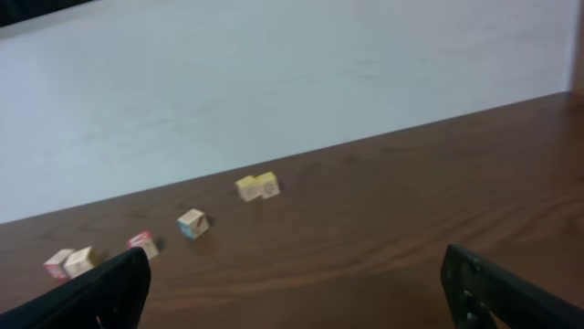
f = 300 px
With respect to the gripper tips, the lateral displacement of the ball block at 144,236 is 212mm to the left.
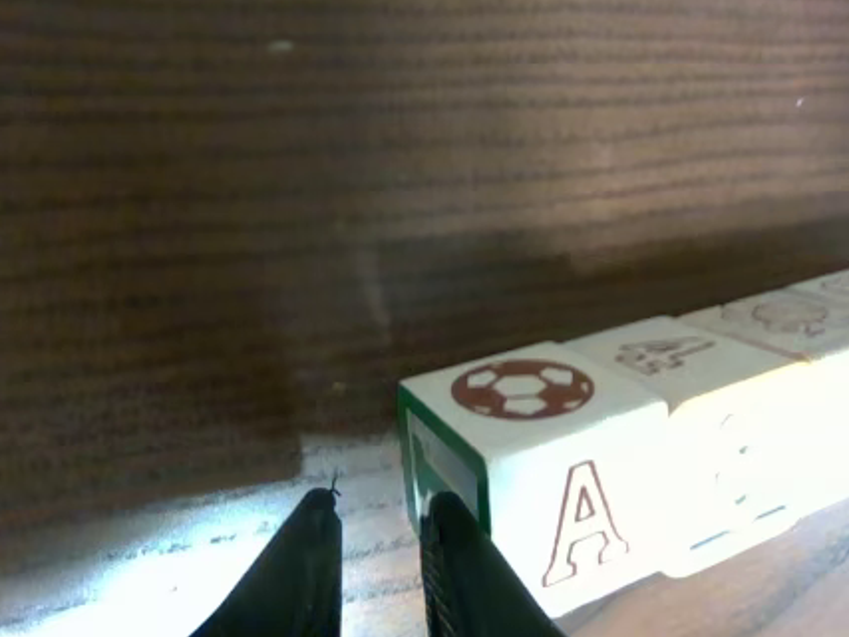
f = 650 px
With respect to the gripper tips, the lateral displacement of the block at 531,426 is 21mm to the right.
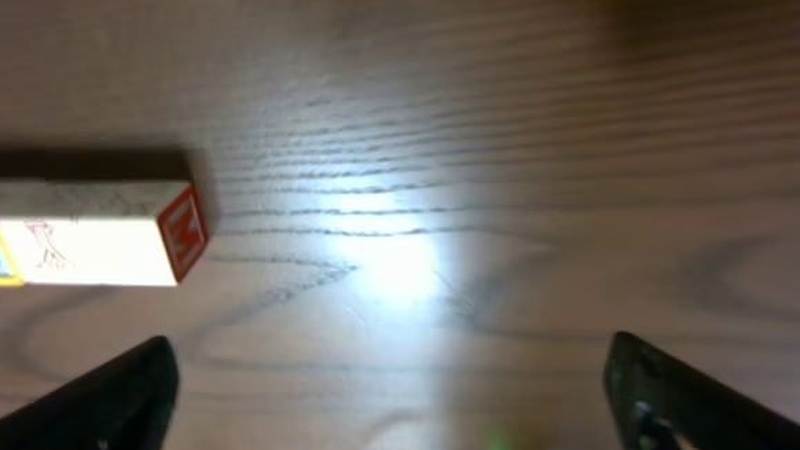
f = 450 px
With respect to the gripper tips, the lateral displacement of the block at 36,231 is 125mm to the left.
